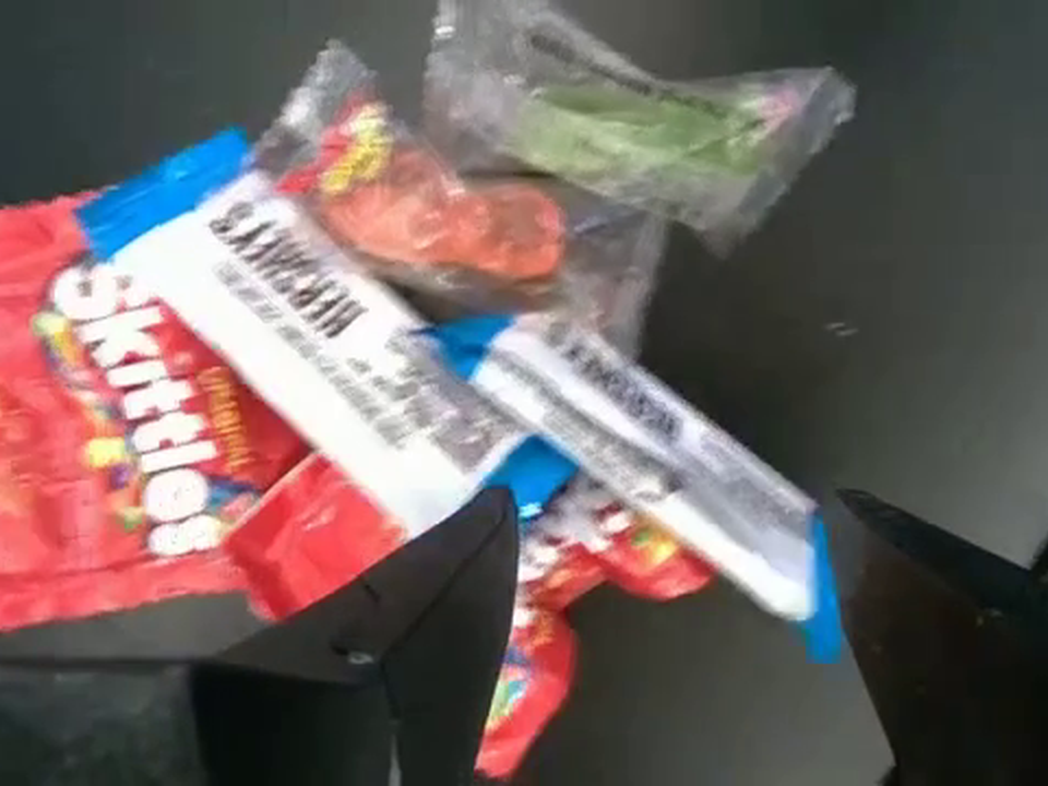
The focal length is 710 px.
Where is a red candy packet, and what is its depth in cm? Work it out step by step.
Pixel: (129, 448)
Edges: (60, 199), (127, 606)
Size in pixels = sqrt((127 - 60)^2 + (606 - 199)^2) = 412 px
Actual size: about 7.9 cm
Depth = focal length * actual size / size in pixels = 710 * 7.9 / 412 = 13.6 cm
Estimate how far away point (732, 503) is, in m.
0.135
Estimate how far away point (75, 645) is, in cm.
15.4
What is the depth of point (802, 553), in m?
0.137
